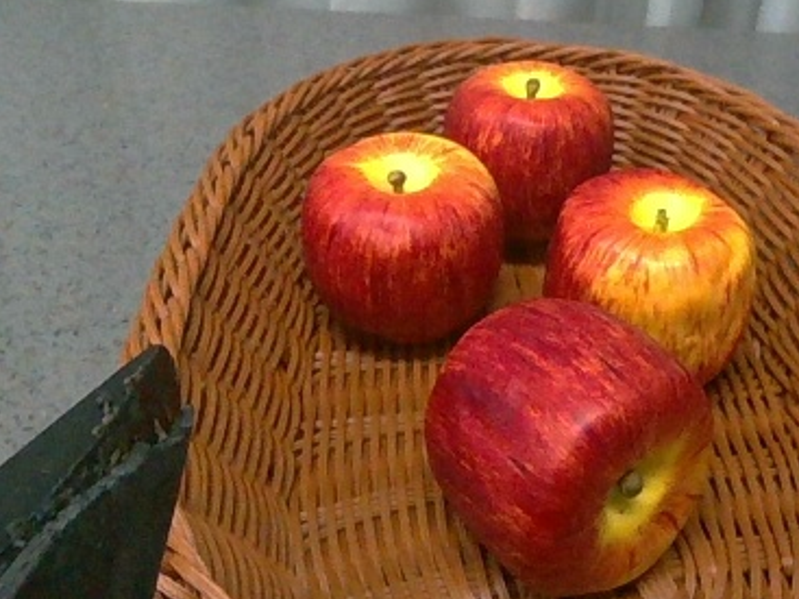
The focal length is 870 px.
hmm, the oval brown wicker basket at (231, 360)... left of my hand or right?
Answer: left
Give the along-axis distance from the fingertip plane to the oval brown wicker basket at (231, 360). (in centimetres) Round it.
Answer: approx. 12 centimetres
